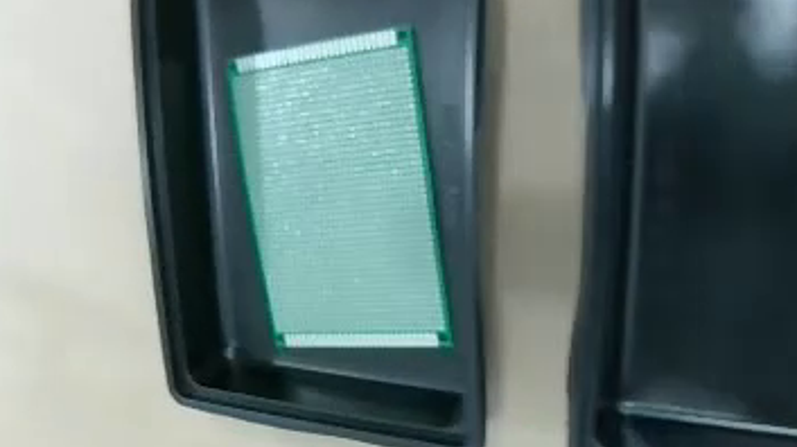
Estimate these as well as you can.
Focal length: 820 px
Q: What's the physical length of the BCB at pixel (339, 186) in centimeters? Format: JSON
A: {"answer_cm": 12.1}
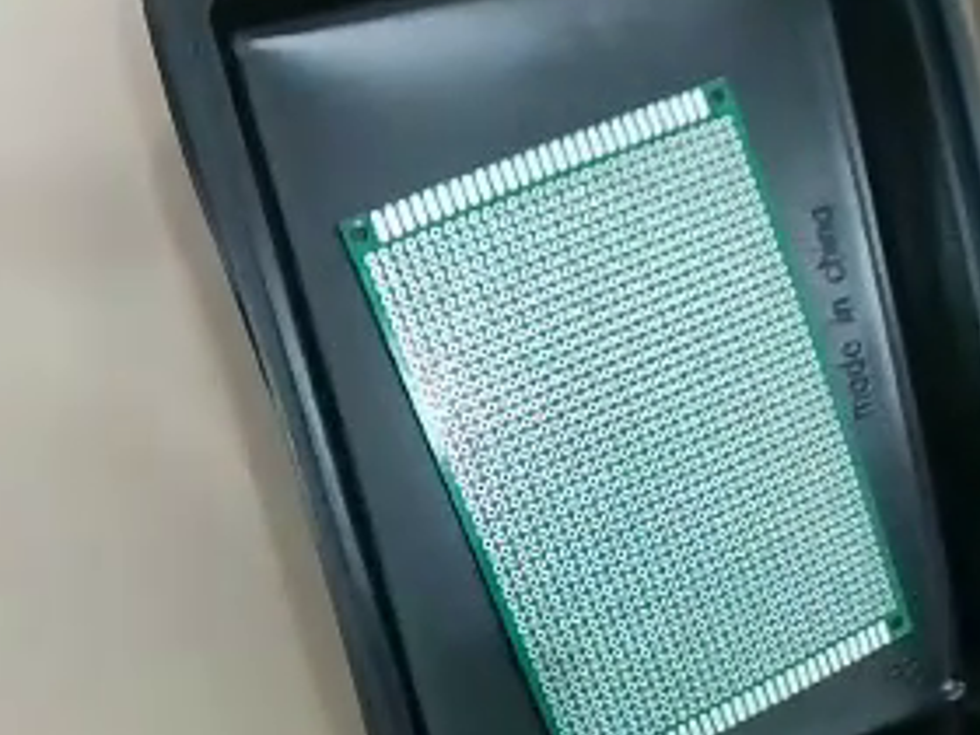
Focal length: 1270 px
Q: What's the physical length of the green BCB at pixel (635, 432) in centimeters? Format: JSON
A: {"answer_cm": 11.8}
